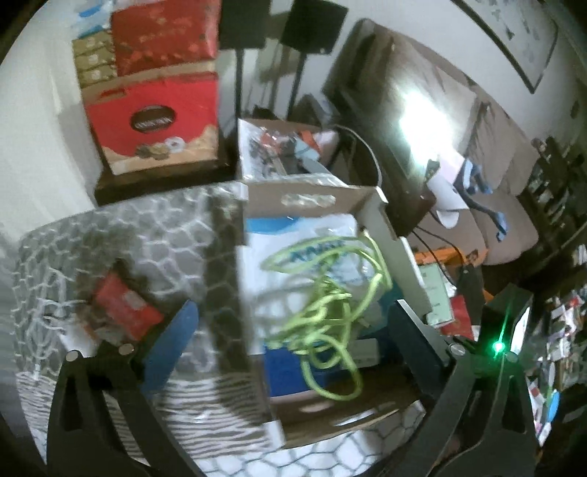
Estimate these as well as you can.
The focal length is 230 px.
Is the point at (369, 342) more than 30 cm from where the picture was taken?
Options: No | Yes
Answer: No
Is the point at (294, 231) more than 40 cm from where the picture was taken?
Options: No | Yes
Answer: No
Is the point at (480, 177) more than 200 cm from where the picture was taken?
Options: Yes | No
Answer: No
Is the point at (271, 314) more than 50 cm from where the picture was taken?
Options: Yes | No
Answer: No
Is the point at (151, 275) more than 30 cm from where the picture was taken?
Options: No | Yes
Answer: No
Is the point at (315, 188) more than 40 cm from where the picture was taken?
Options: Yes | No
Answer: No
